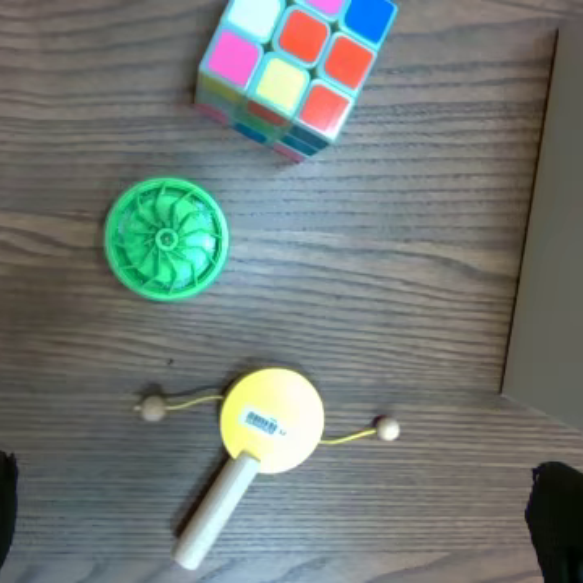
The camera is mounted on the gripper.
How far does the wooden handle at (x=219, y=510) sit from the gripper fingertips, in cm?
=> approximately 16.3 cm
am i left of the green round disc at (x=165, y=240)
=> no
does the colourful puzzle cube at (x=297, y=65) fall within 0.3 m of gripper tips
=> yes
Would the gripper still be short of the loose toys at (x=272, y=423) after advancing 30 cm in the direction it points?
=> no
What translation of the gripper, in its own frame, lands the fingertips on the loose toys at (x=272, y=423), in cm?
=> 0.1 cm left, 9.1 cm down and 12.4 cm forward
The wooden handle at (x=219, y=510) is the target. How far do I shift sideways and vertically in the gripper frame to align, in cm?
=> 2.5 cm left and 12.4 cm down
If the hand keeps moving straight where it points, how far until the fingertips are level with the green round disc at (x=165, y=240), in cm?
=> approximately 13.3 cm
